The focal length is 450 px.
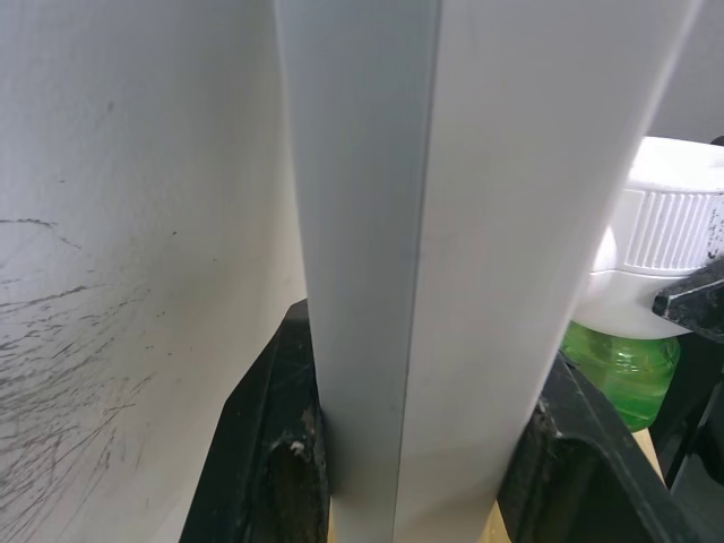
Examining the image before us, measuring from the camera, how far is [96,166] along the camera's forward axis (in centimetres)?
7.7

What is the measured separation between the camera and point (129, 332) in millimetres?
100

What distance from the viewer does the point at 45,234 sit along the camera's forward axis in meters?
0.072

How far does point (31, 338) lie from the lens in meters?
0.077

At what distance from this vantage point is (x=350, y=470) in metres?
0.065

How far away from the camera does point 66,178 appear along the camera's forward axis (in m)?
0.072

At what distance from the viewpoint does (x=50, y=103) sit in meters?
0.065

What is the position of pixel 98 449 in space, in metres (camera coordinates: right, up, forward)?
(-0.063, -0.043, 0.106)

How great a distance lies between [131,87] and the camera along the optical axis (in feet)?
0.254

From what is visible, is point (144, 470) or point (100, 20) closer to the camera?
point (100, 20)

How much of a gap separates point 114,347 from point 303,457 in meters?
0.064

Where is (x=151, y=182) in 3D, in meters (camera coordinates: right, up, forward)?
(-0.043, 0.018, 0.090)

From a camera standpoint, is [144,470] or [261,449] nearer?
[261,449]

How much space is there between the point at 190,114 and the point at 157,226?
25 millimetres

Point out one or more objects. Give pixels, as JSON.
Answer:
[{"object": "green liquid bottle", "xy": [622, 369]}]

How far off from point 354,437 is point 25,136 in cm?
6.4

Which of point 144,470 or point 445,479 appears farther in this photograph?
point 144,470
